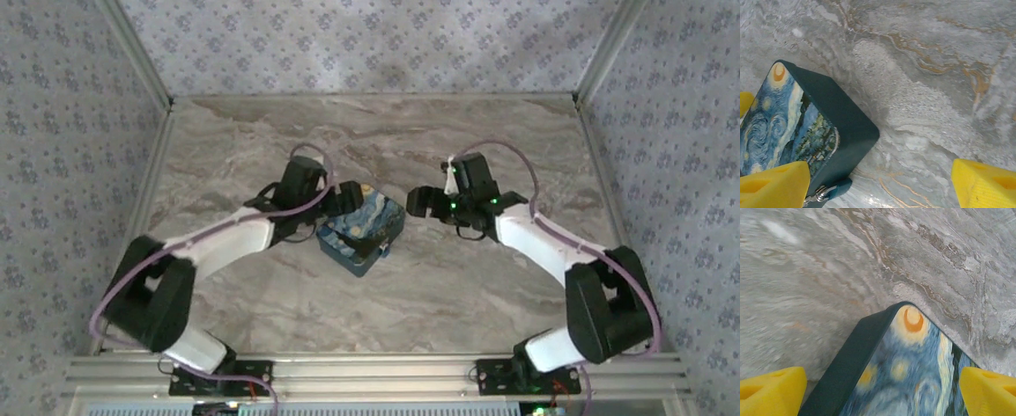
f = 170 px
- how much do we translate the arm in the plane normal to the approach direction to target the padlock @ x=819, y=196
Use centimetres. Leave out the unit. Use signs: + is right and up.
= -6.3, -9.2
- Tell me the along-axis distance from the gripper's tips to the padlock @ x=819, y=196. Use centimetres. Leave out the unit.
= 5.0
